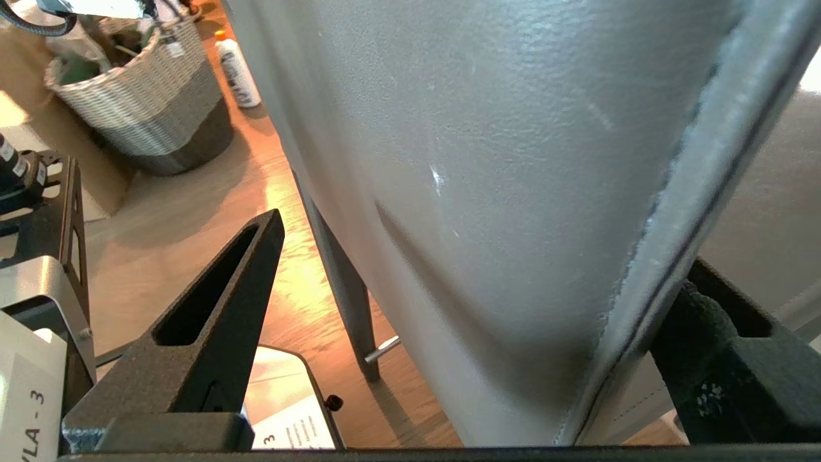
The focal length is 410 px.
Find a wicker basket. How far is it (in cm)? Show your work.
Location: (152, 103)
Endpoints: (90, 124), (217, 83)
Apparent size = sqrt((217 - 90)**2 + (124 - 83)**2) = 133 px
Actual size ~ 39.1 cm
Distance from the camera = focal length * actual size / apparent size = 410 * 39.1 / 133 = 120.5 cm
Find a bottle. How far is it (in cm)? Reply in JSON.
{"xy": [232, 61], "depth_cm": 146.8}
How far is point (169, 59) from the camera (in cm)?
113.3
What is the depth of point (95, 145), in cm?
117.4
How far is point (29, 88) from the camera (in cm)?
98.6
